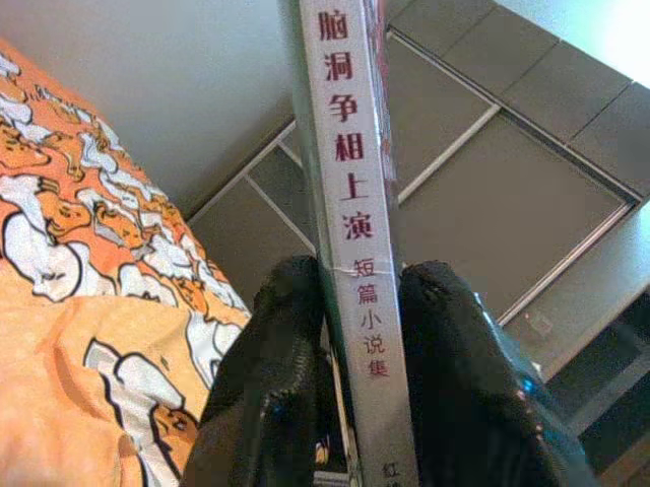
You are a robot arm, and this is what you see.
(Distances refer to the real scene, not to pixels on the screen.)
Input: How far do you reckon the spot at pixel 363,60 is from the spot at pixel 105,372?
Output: About 449 mm, straight-line.
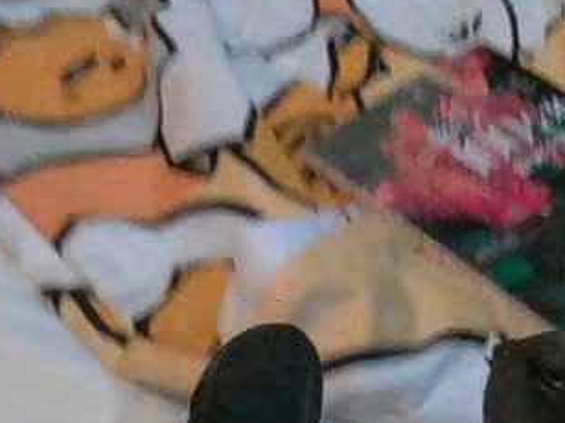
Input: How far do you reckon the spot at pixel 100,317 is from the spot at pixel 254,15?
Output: About 240 mm, straight-line.
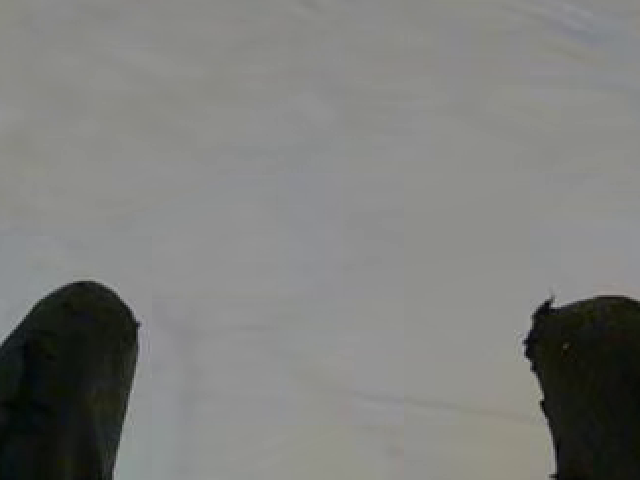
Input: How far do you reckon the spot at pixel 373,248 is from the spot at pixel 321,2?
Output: About 279 mm, straight-line.
